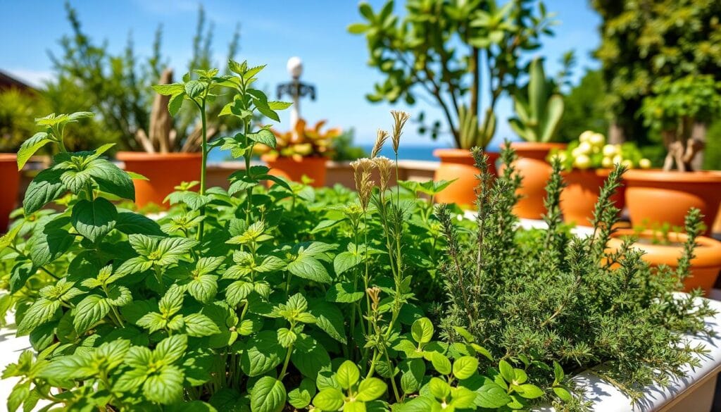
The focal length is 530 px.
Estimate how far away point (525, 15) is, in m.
2.638
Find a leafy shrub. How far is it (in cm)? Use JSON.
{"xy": [567, 291], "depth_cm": 90.7}
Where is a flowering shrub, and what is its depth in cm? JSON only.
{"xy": [599, 153], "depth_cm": 210.9}
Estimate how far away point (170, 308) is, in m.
0.820
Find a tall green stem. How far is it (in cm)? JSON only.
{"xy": [203, 165], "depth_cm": 95.1}
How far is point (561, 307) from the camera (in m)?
0.897
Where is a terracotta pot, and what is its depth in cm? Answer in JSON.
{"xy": [160, 173], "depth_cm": 202.0}
